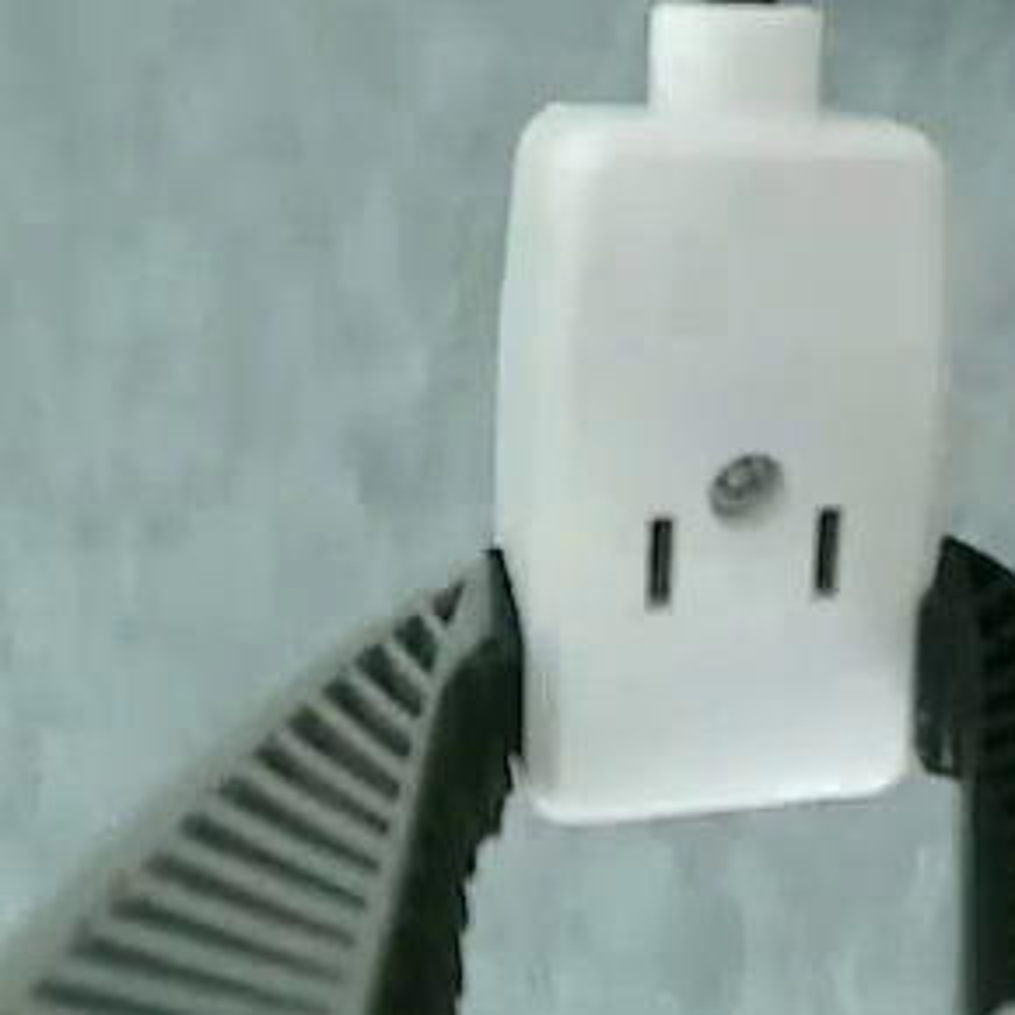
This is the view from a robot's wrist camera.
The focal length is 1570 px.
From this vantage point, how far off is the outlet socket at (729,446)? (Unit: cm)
The distance from the camera to the outlet socket at (729,446) is 11.8 cm.
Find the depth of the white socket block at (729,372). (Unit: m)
Relative to the camera, the white socket block at (729,372) sits at a depth of 0.117 m.
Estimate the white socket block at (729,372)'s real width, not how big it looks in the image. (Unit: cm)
A gripper closing on the white socket block at (729,372) needs an opening of about 3.5 cm.
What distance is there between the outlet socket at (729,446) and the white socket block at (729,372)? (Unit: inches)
Measured in 3D, the distance from the outlet socket at (729,446) to the white socket block at (729,372) is 0.2 in.
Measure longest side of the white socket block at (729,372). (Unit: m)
In real life, the white socket block at (729,372) is about 0.061 m long.
